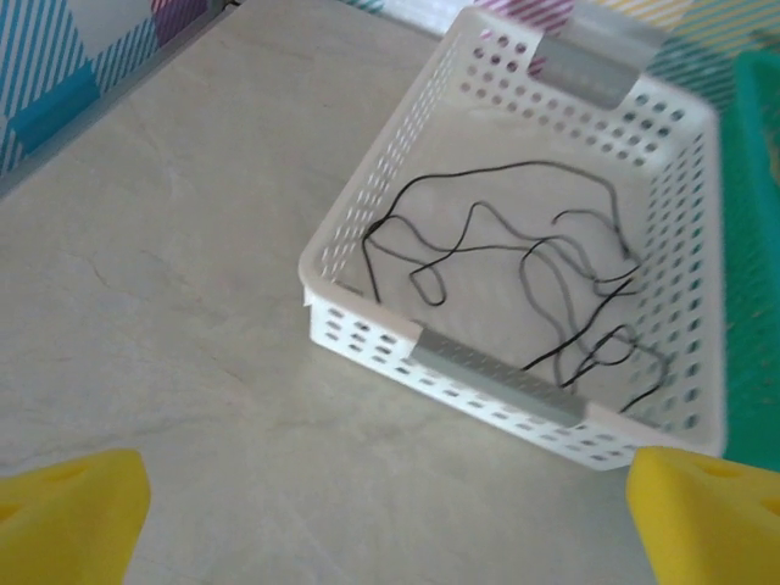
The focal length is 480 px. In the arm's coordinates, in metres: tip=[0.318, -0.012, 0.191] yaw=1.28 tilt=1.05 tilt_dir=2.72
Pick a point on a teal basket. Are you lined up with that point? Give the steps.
Teal basket: at (751, 122)
Spot straight below the gripper: (309, 555)
Offset right in the image ≈ 0.264 m
Offset up in the image ≈ 0.247 m
Image right, in the arm's axes = (cos(yaw), sin(yaw)) = (cos(1.28), sin(1.28)) = (0.287, 0.958)
Image up, in the arm's axes = (-sin(yaw), cos(yaw)) = (-0.958, 0.287)
Move = offset right · image right + offset up · image up = 0.264 · (0.287, 0.958) + 0.247 · (-0.958, 0.287) = (-0.161, 0.324) m
Goal = tip + move = (0.318, -0.012) + (-0.161, 0.324) = (0.157, 0.312) m
Distance to move = √((-0.161)² + 0.324²) = 0.362 m
Lined up (within 0.02 m)? 0.362 ≥ 0.02, so no
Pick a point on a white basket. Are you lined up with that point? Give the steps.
White basket: at (472, 112)
Spot straight below the gripper: (309, 555)
Offset right in the image ≈ 0.114 m
Offset up in the image ≈ 0.344 m
Image right, in the arm's axes = (cos(yaw), sin(yaw)) = (cos(1.28), sin(1.28)) = (0.287, 0.958)
Image up, in the arm's axes = (-sin(yaw), cos(yaw)) = (-0.958, 0.287)
Move = offset right · image right + offset up · image up = 0.114 · (0.287, 0.958) + 0.344 · (-0.958, 0.287) = (-0.297, 0.208) m
Goal = tip + move = (0.318, -0.012) + (-0.297, 0.208) = (0.021, 0.196) m
Distance to move = √((-0.297)² + 0.208²) = 0.363 m
Lined up (within 0.02 m)? 0.363 ≥ 0.02, so no
